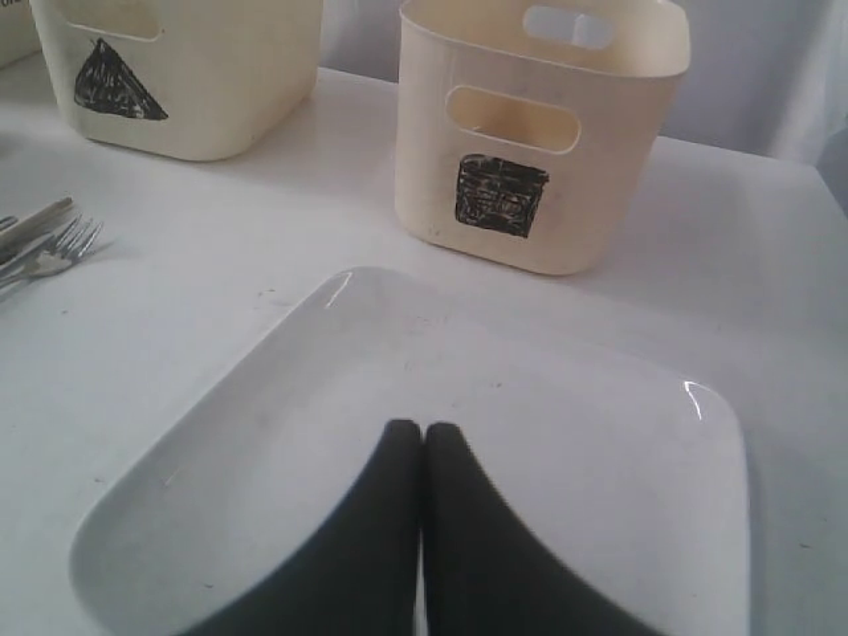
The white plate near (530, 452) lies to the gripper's right.
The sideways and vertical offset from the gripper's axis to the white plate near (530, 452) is 5.8cm to the right and 12.4cm down.
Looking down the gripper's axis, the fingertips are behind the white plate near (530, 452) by 18.4cm.
